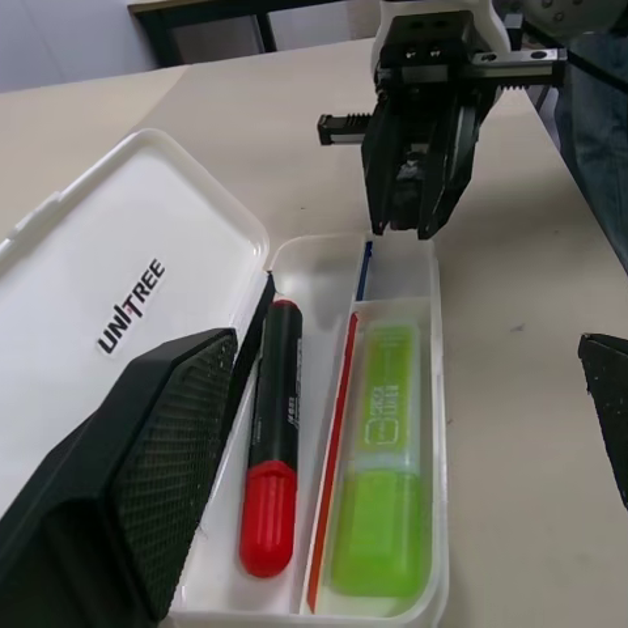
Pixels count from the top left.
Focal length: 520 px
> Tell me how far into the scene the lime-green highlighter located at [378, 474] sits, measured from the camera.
18.2 cm
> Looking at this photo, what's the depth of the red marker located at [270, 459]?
18.5 cm
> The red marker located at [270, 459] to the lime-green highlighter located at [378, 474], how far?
4.0 cm
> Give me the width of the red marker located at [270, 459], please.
1.8 cm
